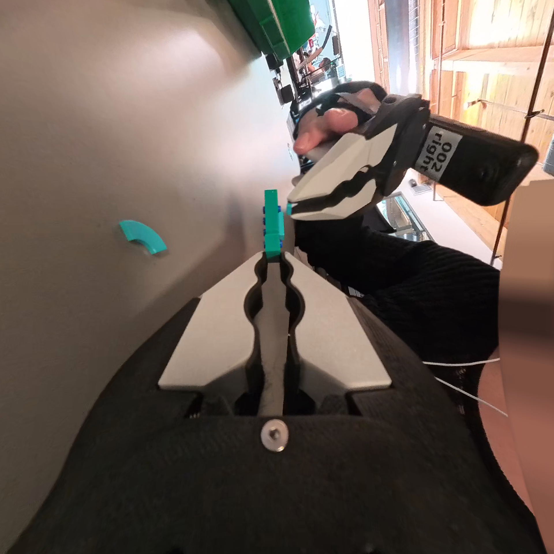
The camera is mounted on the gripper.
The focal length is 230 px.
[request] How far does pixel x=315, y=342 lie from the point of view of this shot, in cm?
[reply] 7.6 cm
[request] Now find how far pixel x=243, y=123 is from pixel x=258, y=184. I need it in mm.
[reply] 70 mm
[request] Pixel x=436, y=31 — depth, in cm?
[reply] 382.0 cm
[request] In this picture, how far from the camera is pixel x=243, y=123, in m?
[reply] 0.264 m
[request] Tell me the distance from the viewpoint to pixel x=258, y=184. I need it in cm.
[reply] 26.8 cm
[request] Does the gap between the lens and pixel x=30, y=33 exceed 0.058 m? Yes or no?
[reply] yes
